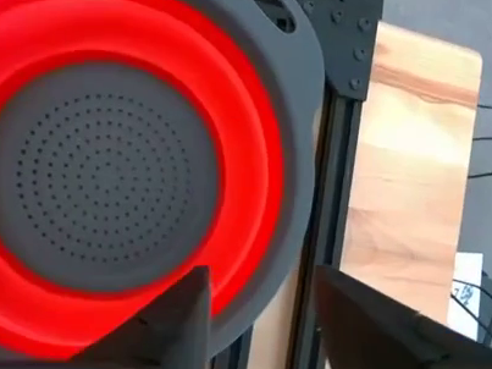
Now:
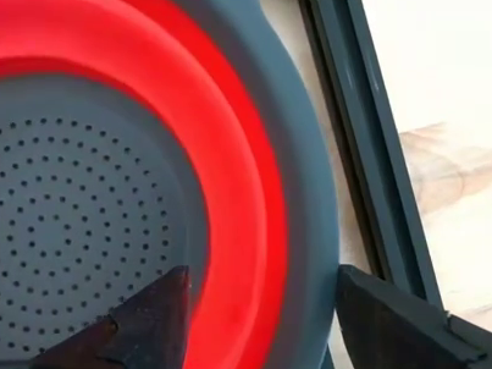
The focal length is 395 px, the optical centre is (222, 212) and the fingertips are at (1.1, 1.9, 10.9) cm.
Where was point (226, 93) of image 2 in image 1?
[265, 132]
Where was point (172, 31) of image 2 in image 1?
[241, 76]
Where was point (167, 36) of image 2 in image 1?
[237, 77]
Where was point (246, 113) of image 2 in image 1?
[272, 156]
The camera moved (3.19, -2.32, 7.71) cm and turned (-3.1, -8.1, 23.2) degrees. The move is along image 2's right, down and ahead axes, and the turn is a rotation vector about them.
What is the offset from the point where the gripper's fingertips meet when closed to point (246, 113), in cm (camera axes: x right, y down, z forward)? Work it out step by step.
Match in image 1: (272, 156)
Lens distortion: small
Corrected for the turn = (272, 156) rotated by (3.1, 8.1, -23.2) degrees = (298, 106)
Disparity in x = 298 - 246 = 52 px
Pixels from centre = 298 - 222 = 76 px
Depth = (focal length * move right - pixels from centre * move ahead) / disparity = (395 * 3.19 - 76 * 7.71) / 52 = (1260.05 - 585.96) / 52 = 674.09 / 52 = 13.0 cm
Right of the camera = (x - centre x) * depth / focal length = (246 - 222) * 13.0 / 395 = 0.8 cm
Down from the camera = (y - centre y) * depth / focal length = (113 - 212) * 13.0 / 395 = -3.3 cm
Offset = (right, down, depth) - fingertips = (0.8, -3.3, 13.0) - (1.1, 1.9, 10.9) = (-0.3, -5.2, 2.1) cm
If I closed now, would that point be between the fingertips? no
